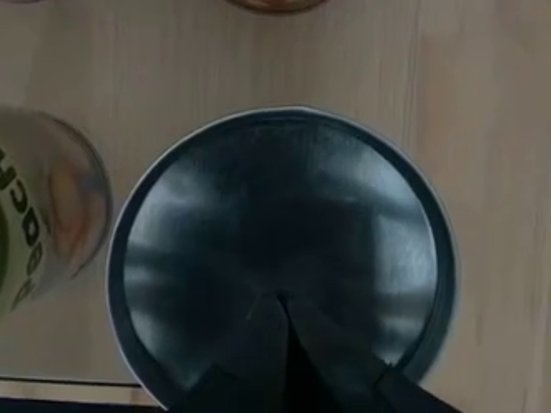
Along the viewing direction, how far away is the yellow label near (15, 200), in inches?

Depth: 4.8 in.

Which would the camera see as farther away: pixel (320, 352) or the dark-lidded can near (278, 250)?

My answer is the dark-lidded can near (278, 250).

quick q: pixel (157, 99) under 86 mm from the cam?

no

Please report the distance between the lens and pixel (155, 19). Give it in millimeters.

It's about 193 mm away.

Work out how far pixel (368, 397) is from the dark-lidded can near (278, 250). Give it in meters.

About 0.057 m.

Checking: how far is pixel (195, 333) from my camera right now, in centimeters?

Maybe 11.6 cm.

